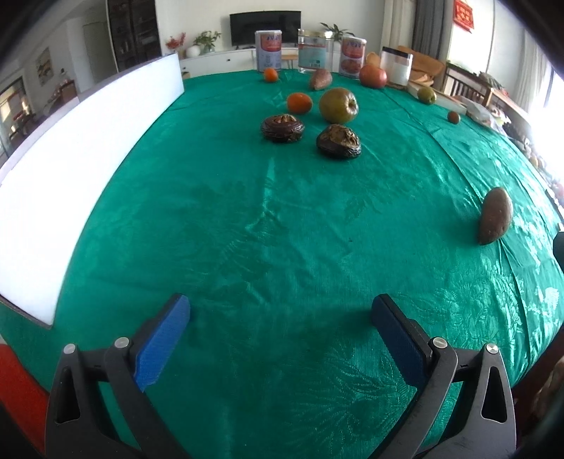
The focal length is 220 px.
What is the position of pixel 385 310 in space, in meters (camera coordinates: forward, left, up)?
(0.092, -0.051, -0.037)

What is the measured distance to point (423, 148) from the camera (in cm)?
22.5

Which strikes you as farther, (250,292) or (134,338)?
(250,292)

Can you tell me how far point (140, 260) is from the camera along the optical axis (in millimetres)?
130

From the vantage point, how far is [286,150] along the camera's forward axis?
0.202m

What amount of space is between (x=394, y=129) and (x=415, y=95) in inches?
12.60

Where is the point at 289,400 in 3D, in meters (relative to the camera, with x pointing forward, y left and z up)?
(0.083, -0.005, -0.080)

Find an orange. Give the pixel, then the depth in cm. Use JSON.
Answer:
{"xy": [299, 102], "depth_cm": 24.5}

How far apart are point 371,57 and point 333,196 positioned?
2.268 ft

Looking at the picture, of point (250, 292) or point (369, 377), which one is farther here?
point (250, 292)

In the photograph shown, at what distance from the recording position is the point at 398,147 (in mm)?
219

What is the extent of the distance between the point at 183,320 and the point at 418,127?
38.6 cm

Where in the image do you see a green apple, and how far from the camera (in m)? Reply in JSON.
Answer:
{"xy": [338, 105], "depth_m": 0.217}

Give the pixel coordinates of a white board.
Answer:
[71, 170]

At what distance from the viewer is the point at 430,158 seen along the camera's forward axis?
0.210 m

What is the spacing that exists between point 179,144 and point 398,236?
24.1 cm

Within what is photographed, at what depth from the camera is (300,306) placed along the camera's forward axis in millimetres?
114

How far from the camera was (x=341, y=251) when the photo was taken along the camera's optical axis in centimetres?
13.4

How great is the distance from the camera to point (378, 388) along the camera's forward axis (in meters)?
0.083

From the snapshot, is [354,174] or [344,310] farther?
[354,174]
